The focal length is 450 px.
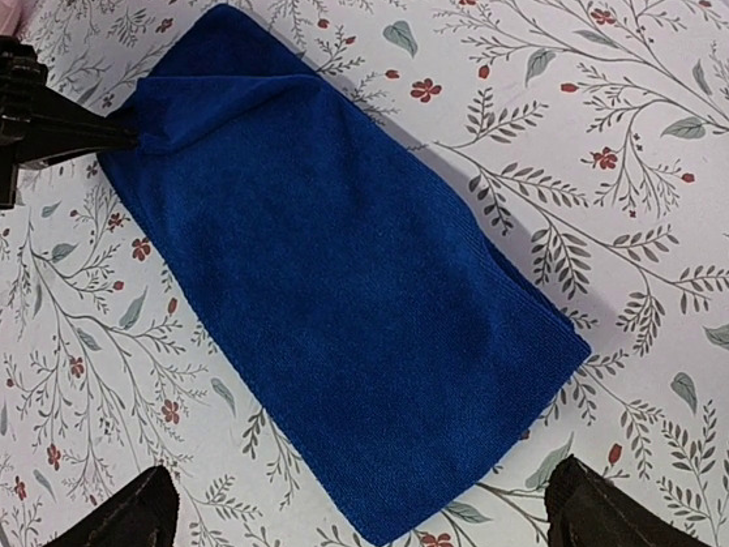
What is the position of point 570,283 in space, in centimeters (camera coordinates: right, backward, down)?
(10.0, -20.1, 0.5)

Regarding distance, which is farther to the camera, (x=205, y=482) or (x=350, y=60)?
(x=350, y=60)

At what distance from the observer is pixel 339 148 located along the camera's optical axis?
0.745 feet

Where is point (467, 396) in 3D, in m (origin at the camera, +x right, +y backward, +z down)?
(0.045, -0.187, 0.054)

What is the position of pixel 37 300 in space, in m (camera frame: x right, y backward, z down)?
(-0.251, -0.277, 0.022)

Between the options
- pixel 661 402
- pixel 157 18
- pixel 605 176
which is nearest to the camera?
pixel 661 402

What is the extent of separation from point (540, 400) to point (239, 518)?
6.62 inches

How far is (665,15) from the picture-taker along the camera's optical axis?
215mm

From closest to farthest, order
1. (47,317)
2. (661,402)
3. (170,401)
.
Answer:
(661,402) → (170,401) → (47,317)

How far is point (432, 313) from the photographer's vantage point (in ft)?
0.651

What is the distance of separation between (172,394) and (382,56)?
237 mm

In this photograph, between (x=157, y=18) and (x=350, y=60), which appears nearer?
(x=350, y=60)

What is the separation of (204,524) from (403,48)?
1.000 feet

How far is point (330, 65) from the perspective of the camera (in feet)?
0.843

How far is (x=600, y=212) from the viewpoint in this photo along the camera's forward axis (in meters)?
0.204

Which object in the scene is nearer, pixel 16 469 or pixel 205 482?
pixel 205 482

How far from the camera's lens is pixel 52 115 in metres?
0.197

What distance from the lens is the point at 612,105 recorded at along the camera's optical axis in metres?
0.213

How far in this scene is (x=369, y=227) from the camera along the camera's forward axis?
0.713ft

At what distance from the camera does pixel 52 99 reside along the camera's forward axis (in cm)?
19.5

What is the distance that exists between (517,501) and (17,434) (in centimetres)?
35.3

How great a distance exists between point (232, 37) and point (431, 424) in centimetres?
27.8
